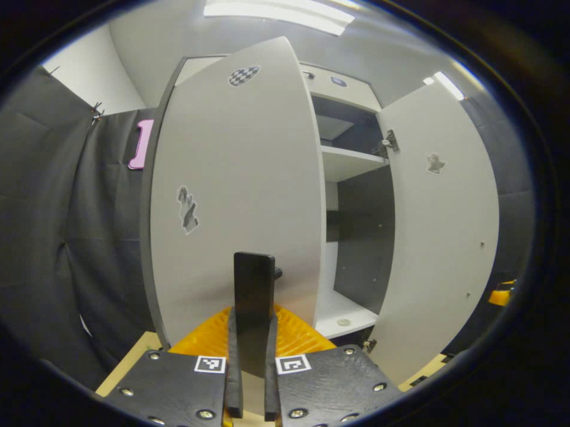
[request] how far point (120, 261) from point (148, 86)
[meters] No need to be exact. Answer in JSON.
[reply] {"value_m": 0.98}
[request] Is point (123, 105) nearer than 1.2 m to the camera or not? Answer in JSON.
[reply] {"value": true}
[request] How far is point (112, 224) from me, looking through this camera? [meters] No need to be exact. Answer in JSON.
[reply] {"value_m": 0.25}
[request] What's the depth to point (195, 179)? [meters] No need to be exact. Answer in JSON.
[reply] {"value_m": 0.14}
[request] Which of point (120, 261) and point (148, 86) is at the greater distance from the camera? Answer in JSON.
[reply] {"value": "point (148, 86)"}
[request] Work out how far point (288, 237) is from the camera's viewpoint. [meters] No need to be exact. Answer in JSON.
[reply] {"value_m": 0.12}
